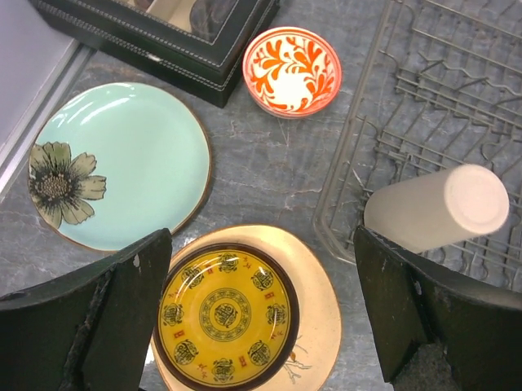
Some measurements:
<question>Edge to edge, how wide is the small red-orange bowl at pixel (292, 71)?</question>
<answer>I'd put it at 114 mm.</answer>
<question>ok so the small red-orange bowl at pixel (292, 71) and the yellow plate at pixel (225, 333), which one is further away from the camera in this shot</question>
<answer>My answer is the small red-orange bowl.</answer>
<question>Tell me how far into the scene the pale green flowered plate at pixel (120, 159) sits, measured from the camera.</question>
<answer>Approximately 373 mm.</answer>
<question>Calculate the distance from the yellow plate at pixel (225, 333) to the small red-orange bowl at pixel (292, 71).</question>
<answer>Around 325 mm, point to point.</answer>
